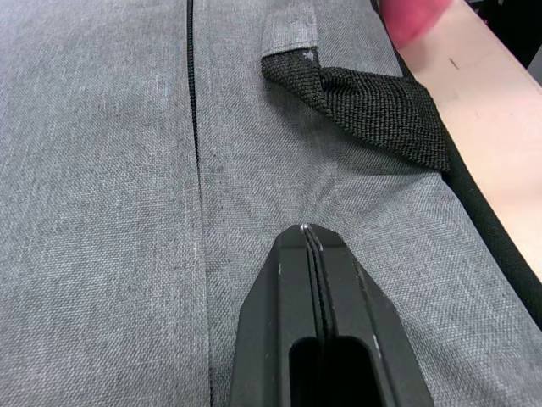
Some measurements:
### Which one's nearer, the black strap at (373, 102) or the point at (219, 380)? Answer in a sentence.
It looks like the point at (219, 380) is nearer.

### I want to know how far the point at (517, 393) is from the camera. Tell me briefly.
78 millimetres or so.

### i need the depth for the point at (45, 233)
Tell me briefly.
96 millimetres from the camera.

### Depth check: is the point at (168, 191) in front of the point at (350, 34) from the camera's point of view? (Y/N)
Y

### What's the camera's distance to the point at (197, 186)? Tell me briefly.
103 millimetres or so.

